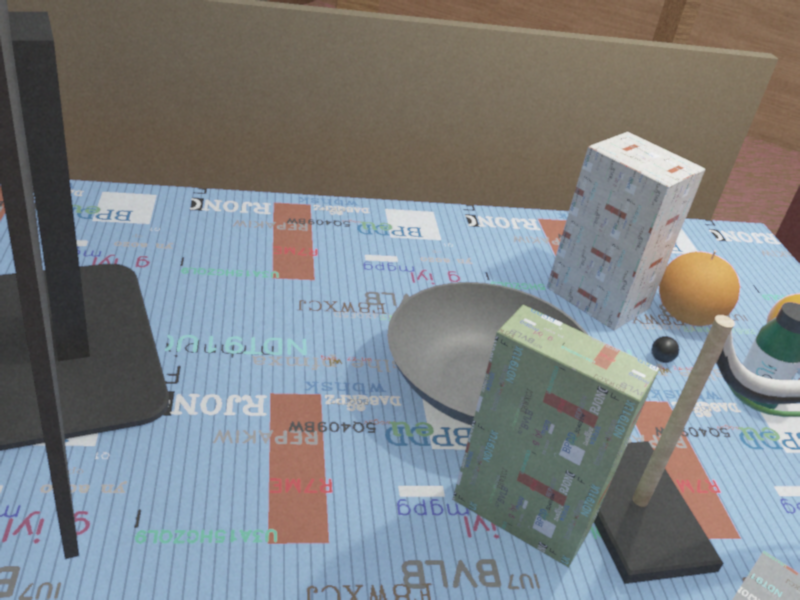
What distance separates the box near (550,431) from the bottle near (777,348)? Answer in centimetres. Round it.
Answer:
30 centimeters
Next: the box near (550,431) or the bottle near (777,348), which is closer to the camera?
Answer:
the box
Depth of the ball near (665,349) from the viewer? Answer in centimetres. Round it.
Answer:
79 centimeters
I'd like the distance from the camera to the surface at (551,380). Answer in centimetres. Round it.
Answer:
52 centimeters
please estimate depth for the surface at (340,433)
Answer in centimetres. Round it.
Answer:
67 centimeters
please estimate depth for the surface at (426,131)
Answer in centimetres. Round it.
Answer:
108 centimeters
